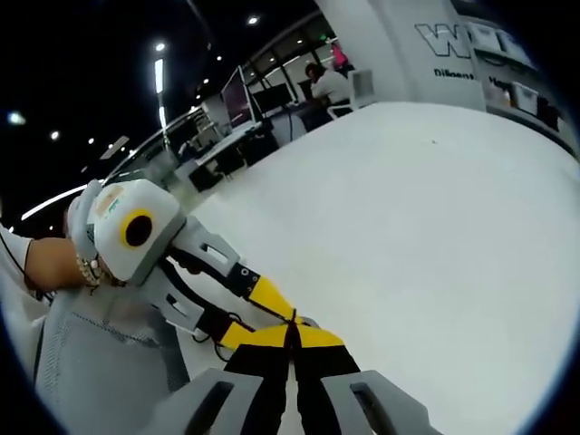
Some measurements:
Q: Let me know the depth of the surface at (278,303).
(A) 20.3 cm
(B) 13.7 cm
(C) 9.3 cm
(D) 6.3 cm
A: (B)
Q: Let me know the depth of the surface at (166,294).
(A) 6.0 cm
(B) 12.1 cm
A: (B)
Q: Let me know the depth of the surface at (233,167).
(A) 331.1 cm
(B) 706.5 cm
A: (A)
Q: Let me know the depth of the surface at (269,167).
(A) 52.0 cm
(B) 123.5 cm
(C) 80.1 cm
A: (A)
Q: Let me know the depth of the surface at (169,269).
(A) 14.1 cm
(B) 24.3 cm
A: (A)
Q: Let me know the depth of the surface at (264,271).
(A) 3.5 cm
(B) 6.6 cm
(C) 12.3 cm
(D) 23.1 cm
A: (D)
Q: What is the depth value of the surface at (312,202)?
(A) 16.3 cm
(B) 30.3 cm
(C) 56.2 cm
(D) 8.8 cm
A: (B)
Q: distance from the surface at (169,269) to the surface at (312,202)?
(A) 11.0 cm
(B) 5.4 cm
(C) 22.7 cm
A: (C)
